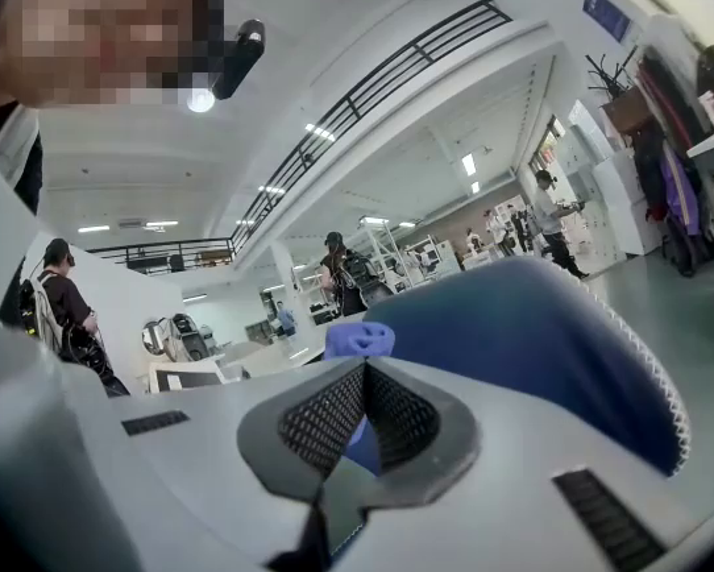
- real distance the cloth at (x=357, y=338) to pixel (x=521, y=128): 5.6 m
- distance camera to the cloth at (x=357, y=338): 0.2 m
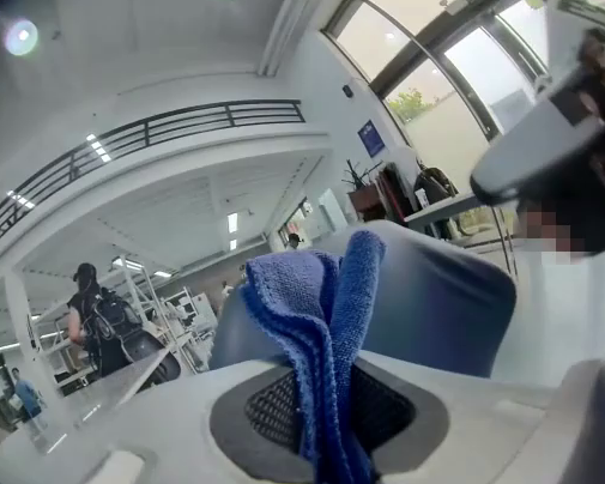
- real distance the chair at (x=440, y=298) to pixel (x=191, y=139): 2.9 m
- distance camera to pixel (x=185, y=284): 5.8 m
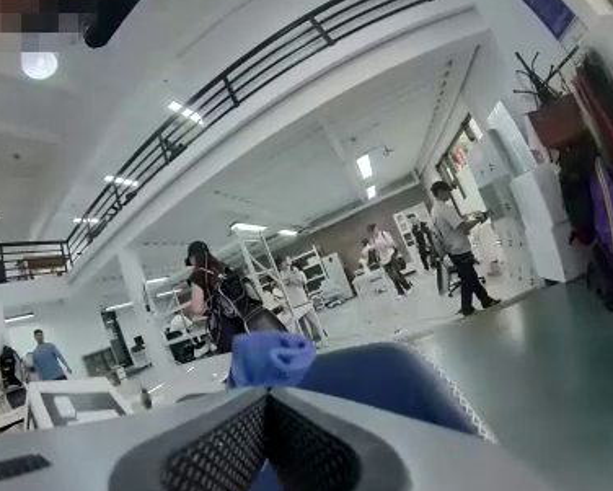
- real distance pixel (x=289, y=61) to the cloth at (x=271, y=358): 3.4 m
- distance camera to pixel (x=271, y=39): 2.6 m
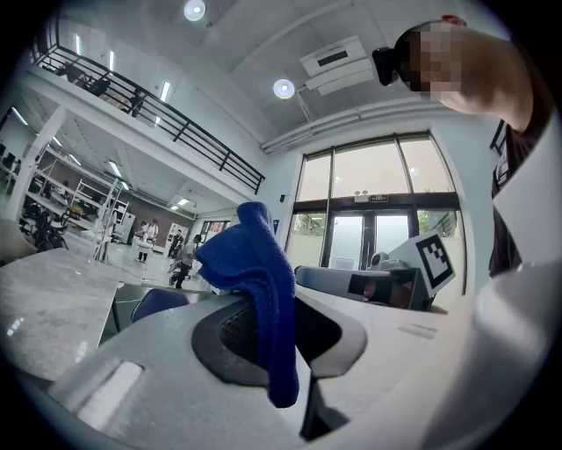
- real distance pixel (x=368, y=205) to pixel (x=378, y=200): 0.2 m
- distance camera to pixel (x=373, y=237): 2.2 m
